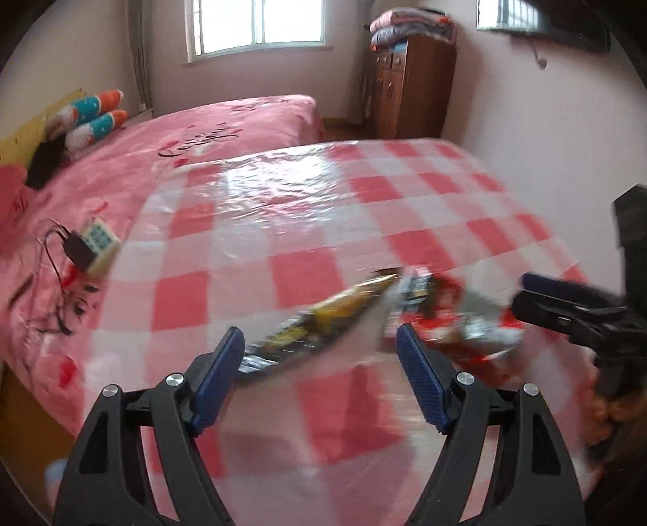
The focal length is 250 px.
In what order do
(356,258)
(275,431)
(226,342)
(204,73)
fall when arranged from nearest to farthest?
(226,342), (275,431), (356,258), (204,73)

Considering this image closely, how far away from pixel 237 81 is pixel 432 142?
2.368m

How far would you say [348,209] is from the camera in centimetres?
26.7

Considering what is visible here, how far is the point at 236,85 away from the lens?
1902mm

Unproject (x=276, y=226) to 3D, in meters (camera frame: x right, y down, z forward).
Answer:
(-0.044, -0.038, 0.248)

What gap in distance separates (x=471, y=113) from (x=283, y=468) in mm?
1450

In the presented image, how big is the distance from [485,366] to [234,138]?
0.804 metres

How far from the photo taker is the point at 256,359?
0.468 feet

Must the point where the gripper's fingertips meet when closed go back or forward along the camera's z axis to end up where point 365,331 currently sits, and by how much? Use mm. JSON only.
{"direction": "forward", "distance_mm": 41}

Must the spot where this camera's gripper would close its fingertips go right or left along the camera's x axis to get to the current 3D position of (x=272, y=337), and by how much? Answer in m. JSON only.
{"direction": "left", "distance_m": 0.030}

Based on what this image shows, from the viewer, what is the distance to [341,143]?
40.4cm

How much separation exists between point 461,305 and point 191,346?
0.200 meters

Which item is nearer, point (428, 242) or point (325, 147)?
point (428, 242)

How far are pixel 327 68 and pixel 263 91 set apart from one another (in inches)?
26.42

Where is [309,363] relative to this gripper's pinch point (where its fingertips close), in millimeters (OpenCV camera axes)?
(-6, 31, 24)

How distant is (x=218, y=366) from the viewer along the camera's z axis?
84 mm

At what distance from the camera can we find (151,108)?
5.817ft

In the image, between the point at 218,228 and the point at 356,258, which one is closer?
the point at 356,258

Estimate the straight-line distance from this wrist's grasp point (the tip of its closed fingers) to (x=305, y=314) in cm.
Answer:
4.0

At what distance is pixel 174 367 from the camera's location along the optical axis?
0.480 feet

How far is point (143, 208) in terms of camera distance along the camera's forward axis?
0.272 meters

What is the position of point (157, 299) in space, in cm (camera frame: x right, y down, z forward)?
(-14.4, 3.1, 18.4)

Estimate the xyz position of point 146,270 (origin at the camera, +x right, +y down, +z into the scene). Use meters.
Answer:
(-0.173, 0.007, 0.204)

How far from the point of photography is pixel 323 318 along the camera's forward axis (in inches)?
6.56

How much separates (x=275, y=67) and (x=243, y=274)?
2.512m

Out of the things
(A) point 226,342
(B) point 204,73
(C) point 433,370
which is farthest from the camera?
(B) point 204,73
